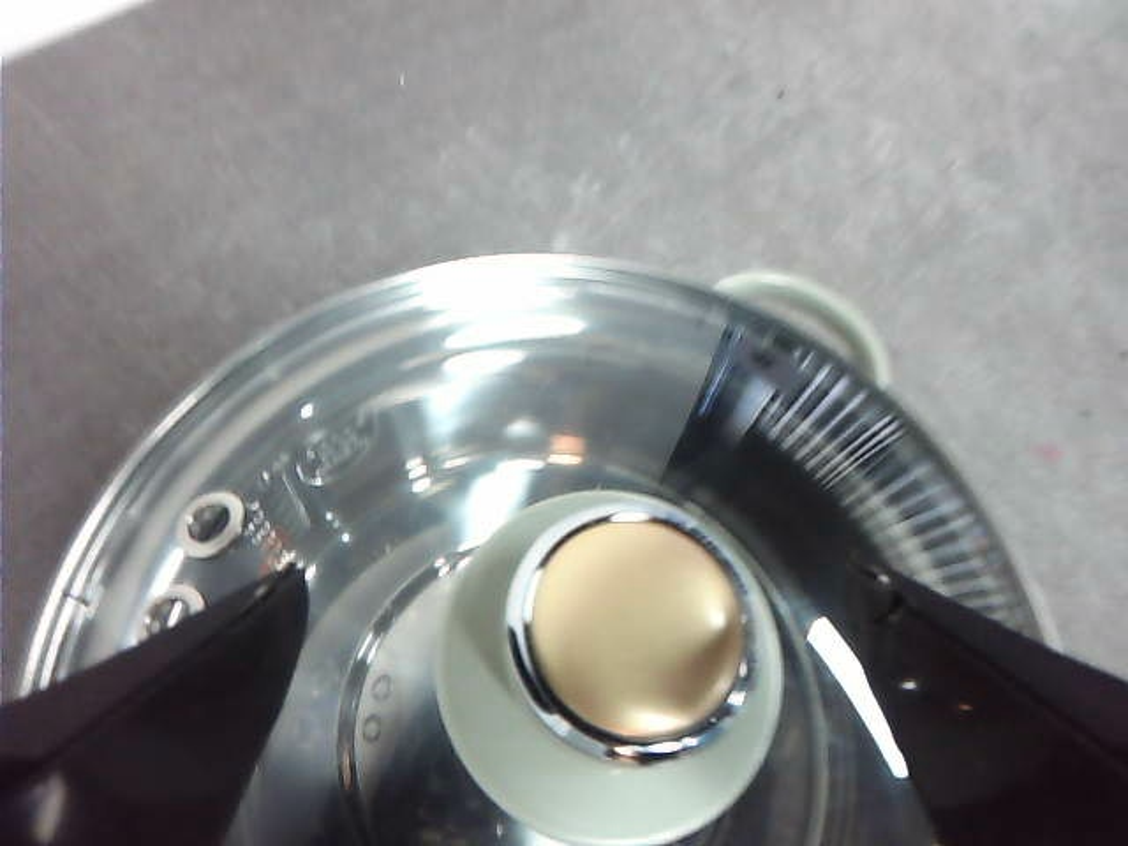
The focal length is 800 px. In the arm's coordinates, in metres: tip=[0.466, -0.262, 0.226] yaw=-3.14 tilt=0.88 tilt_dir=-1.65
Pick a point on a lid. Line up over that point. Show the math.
Lid: pixel (378, 439)
Spot straight below the gripper: (569, 609)
Offset right in the image ≈ -0.052 m
Offset up in the image ≈ 0.072 m
Image right, in the arm's axes = (cos(yaw), sin(yaw)) = (cos(-3.14), sin(-3.14)) = (-1.000, -0.002)
Image up, in the arm's axes = (-sin(yaw), cos(yaw)) = (0.002, -1.000)
Move = offset right × image right + offset up × image up = -0.052 × (-1.000, -0.002) + 0.072 × (0.002, -1.000) = (0.052, -0.072) m
New position = tip + move = (0.466, -0.262) + (0.052, -0.072) = (0.518, -0.334) m
Distance to move = √(0.052² + (-0.072)²) = 0.089 m
Lined up already (within 0.02 m)? 0.089 ≥ 0.02, so no
